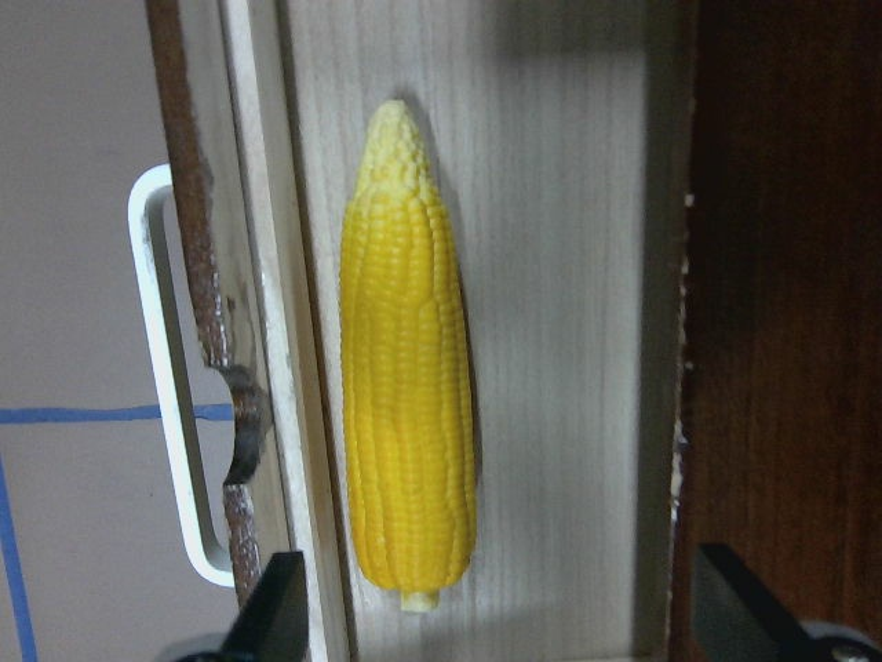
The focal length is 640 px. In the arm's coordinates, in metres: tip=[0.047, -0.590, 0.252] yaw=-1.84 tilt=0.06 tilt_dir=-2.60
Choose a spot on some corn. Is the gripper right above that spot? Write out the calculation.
Corn: pixel (405, 352)
Spot straight below the gripper: (471, 463)
Gap right in the picture ≈ -0.021 m
Gap up in the picture ≈ 0.044 m
Picture right, in the arm's axes = (cos(yaw), sin(yaw)) = (cos(-1.84), sin(-1.84)) = (-0.266, -0.964)
Picture up, in the arm's axes = (-sin(yaw), cos(yaw)) = (0.964, -0.266)
Move = gap right · picture right + gap up · picture up = -0.021 · (-0.266, -0.964) + 0.044 · (0.964, -0.266) = (0.048, 0.009) m
Goal = tip + move = (0.047, -0.590) + (0.048, 0.009) = (0.095, -0.581) m
Length of the move = √(0.048² + 0.009²) = 0.049 m
Lined up (within 0.02 m)? 0.049 ≥ 0.02, so no
